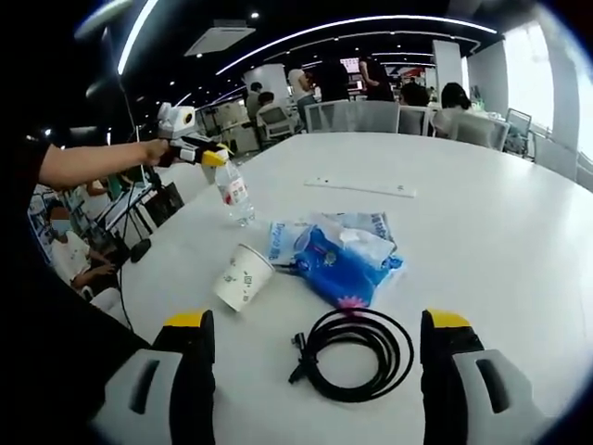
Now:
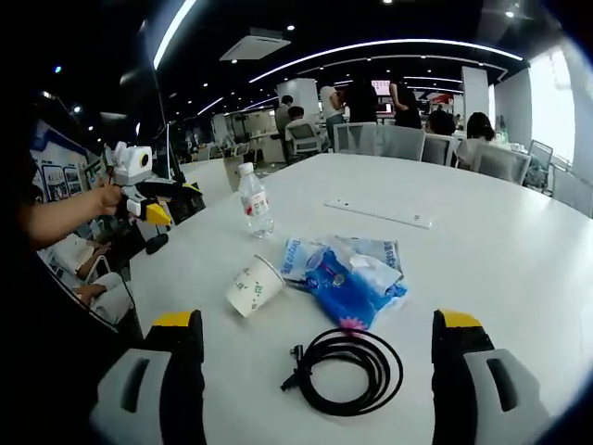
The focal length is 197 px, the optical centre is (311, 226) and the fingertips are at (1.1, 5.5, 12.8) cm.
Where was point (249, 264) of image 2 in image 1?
[234, 255]
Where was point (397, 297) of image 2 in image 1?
[394, 269]
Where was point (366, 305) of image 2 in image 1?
[363, 281]
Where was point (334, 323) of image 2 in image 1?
[333, 304]
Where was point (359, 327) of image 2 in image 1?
[359, 305]
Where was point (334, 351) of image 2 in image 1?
[337, 334]
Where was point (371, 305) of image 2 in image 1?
[368, 280]
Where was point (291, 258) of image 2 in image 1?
[277, 242]
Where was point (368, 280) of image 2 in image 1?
[361, 255]
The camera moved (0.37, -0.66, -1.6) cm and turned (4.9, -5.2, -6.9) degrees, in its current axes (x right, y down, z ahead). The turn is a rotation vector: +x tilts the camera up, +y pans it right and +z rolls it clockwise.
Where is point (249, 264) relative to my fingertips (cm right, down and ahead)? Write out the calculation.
In image 1: (234, 255)
Lens distortion: small
With the camera's turn undone = (234, 255) rotated by (-4.9, 5.2, 6.9) degrees = (249, 263)
Disparity in y = 263 - 264 = -1 px, too small to triangulate
Estimated depth: about 29.7 cm
Right of the camera: about -9.8 cm
Down from the camera: about 6.0 cm
Offset = (right, down, depth) - fingertips = (-9.8, 6.0, 29.7) - (1.1, 5.5, 12.8) = (-10.9, 0.5, 16.9) cm
Between the fingers? no
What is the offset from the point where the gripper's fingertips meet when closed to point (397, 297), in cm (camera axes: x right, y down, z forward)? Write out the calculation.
In image 1: (394, 269)
Lens distortion: too large to triangulate
Estimated depth: about 23.8 cm
Right of the camera: about 11.9 cm
Down from the camera: about 9.6 cm
Offset = (right, down, depth) - fingertips = (11.9, 9.6, 23.8) - (1.1, 5.5, 12.8) = (10.8, 4.1, 11.0) cm
Between the fingers? no
